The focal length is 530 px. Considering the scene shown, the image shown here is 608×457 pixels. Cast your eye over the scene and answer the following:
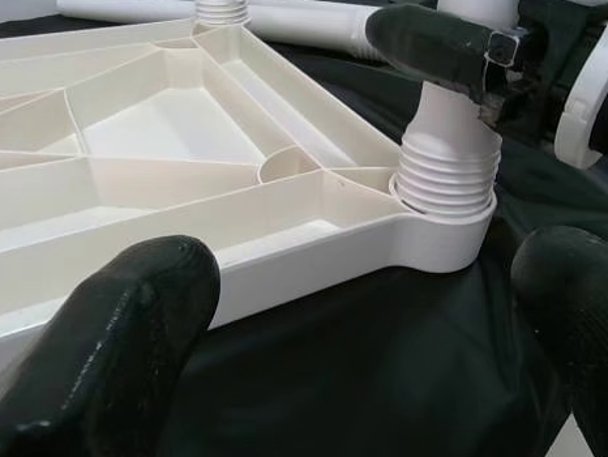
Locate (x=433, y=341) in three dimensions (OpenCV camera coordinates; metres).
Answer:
(0.055, 0.047, 0.222)

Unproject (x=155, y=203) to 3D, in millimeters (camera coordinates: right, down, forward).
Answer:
(-73, -13, 270)

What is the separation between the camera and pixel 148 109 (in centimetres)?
37.0

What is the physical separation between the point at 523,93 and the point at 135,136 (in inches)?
9.40

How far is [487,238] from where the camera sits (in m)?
0.275

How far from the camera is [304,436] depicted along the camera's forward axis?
0.627 ft

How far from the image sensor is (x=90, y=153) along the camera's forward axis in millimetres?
315

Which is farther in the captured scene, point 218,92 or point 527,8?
point 218,92

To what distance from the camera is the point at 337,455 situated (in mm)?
188

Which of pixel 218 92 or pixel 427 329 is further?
pixel 218 92

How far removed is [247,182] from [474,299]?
122 mm

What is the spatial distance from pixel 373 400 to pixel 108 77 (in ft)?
0.886

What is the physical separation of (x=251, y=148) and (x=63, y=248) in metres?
0.147

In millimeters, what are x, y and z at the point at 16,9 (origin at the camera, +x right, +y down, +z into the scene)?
(-267, -204, 500)

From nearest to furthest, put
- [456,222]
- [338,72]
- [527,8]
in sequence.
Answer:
[527,8], [456,222], [338,72]

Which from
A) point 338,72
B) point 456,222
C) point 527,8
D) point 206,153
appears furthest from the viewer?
point 338,72

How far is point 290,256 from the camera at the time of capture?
8.46 inches

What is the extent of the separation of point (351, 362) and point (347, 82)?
0.870ft

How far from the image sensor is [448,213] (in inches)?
9.32

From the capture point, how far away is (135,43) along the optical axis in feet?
1.241

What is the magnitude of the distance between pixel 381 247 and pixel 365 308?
0.028 metres

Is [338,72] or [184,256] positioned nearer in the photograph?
[184,256]

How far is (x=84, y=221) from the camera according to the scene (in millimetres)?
258
